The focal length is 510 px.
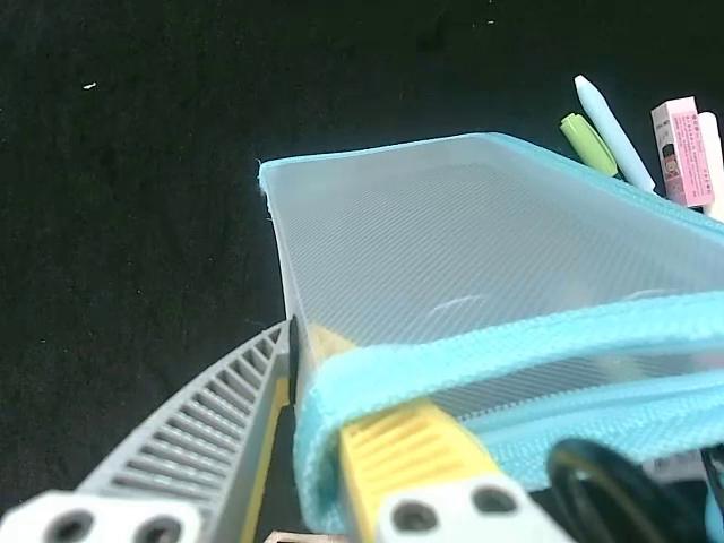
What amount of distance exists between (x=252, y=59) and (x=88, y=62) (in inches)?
3.65

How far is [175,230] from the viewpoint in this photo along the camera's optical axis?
0.287m

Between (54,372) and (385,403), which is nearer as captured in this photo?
(385,403)

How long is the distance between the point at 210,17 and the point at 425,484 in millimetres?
287

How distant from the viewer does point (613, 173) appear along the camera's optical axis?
0.290 meters

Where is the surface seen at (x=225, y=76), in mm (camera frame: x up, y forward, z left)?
(105, 289, 70)

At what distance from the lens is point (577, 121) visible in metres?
0.288

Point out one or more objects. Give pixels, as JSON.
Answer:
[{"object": "pouch", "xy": [453, 248]}]

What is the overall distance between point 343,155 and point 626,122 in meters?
0.159

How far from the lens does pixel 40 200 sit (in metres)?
0.289

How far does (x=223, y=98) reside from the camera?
289 millimetres

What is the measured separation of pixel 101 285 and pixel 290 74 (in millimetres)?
158

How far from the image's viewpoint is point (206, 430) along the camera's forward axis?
9.5cm

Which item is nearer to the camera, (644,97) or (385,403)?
(385,403)

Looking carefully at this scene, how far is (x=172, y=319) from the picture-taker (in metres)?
0.285

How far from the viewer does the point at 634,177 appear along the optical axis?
0.950 ft

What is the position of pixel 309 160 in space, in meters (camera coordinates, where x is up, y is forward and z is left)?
(0.058, 0.286, 0.023)
